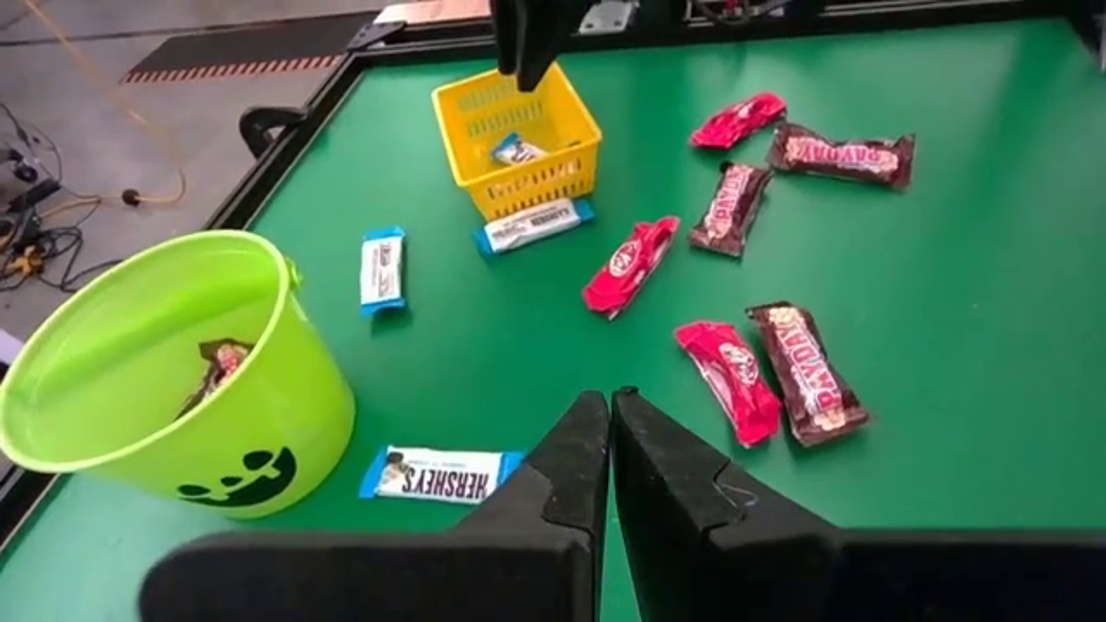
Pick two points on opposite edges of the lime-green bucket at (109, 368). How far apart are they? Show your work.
Actual size ≈ 14.4 cm
Opposite edges: (156, 493), (217, 232)
Size in pixels = √((217 − 156)² + (493 − 232)²) = 268 px
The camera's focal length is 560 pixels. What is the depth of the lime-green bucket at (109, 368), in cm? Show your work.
Distance from the camera = focal length × actual size ÷ size in pixels = 560 × 14.4 ÷ 268 = 30.1 cm
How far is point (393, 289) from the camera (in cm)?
41.6
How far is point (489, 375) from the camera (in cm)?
36.7
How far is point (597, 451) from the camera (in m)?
0.078
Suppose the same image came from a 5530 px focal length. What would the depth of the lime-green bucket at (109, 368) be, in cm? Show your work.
Distance from the camera = focal length × actual size ÷ size in pixels = 5530 × 14.4 ÷ 268 = 297.1 cm
